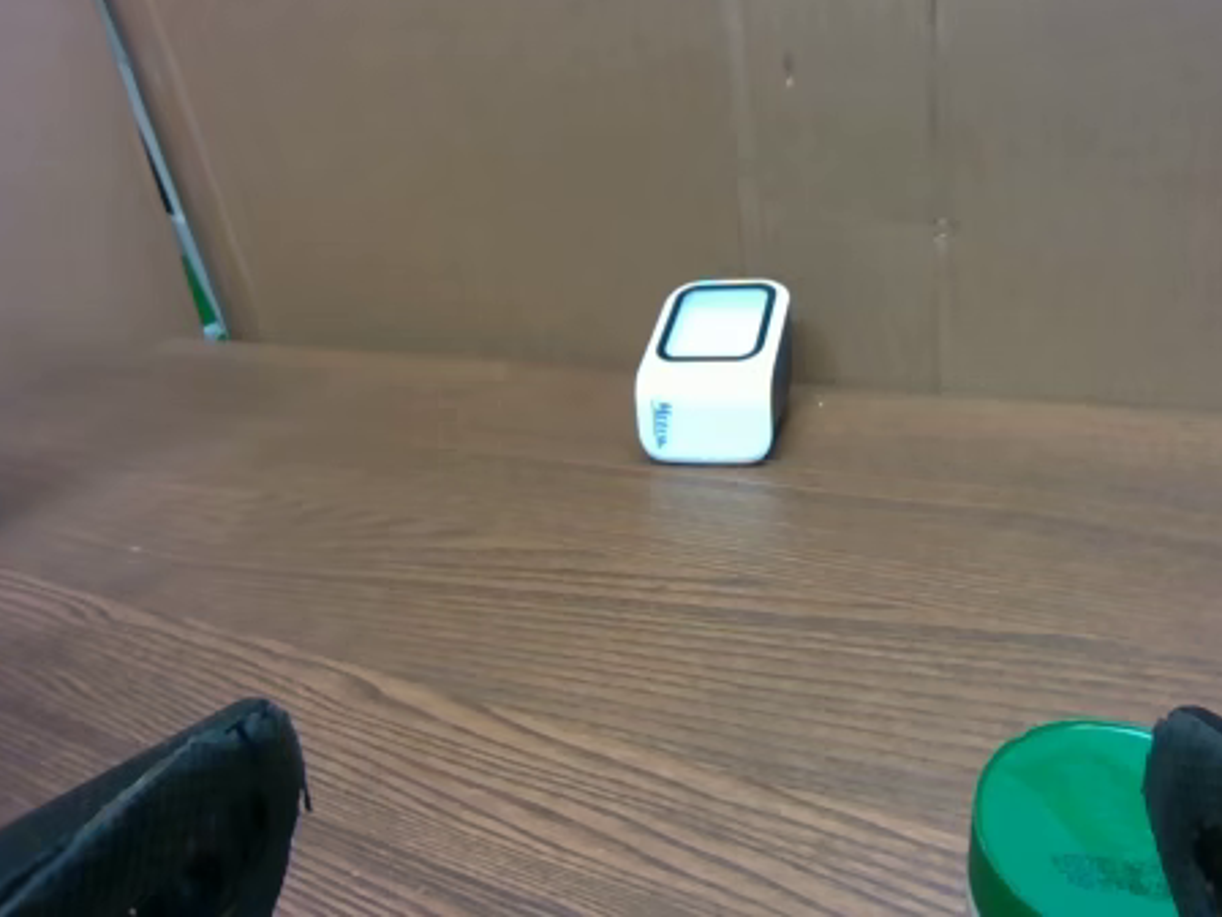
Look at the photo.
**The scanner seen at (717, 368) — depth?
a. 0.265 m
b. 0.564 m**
b.

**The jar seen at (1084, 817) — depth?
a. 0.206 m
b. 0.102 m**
a.

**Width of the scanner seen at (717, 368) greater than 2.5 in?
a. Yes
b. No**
a.

